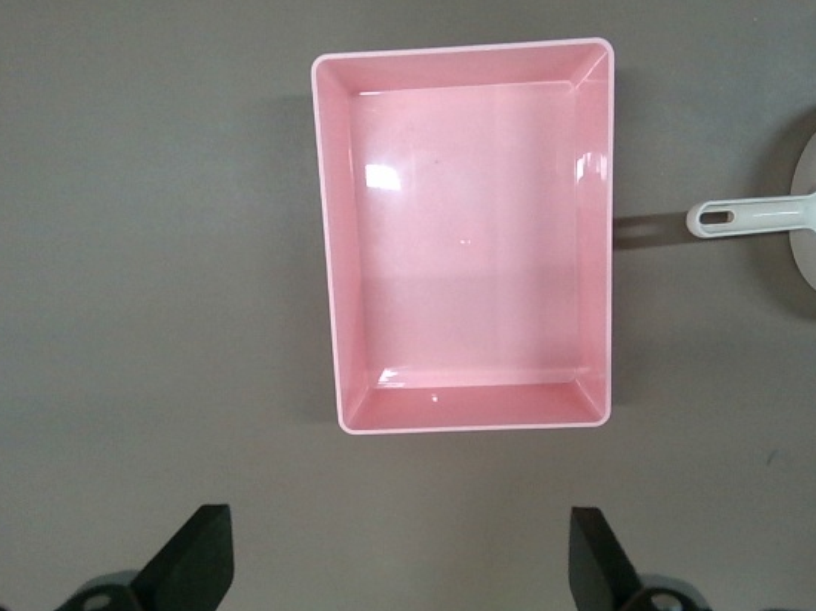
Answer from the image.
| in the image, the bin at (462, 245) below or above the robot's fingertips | above |
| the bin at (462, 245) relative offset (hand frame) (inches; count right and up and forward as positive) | (1.4, 4.1, 16.6) |
